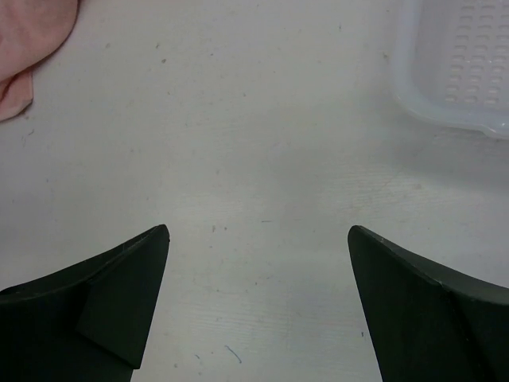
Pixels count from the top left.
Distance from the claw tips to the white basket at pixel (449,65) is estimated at 26.2 cm.
